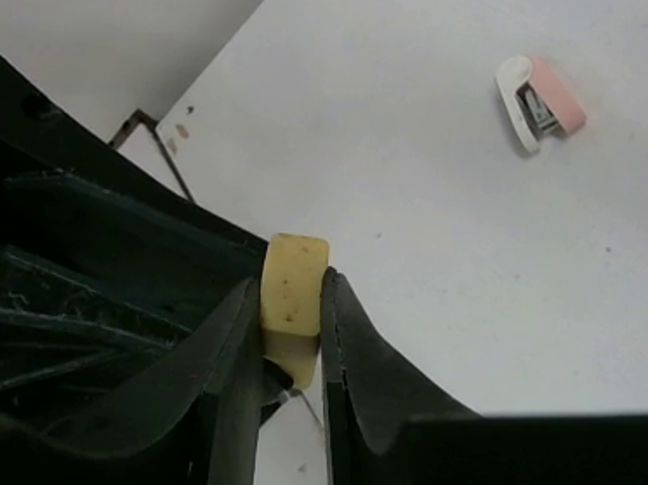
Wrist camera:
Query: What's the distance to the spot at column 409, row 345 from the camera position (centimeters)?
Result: 45.4 cm
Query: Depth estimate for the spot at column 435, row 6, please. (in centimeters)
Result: 54.7 cm
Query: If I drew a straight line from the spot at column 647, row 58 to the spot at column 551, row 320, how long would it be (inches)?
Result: 6.9 in
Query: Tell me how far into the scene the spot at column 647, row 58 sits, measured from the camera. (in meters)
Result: 0.421 m
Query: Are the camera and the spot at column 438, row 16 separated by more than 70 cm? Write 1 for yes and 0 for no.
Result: 0
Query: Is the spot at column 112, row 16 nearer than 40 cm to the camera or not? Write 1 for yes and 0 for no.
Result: 0
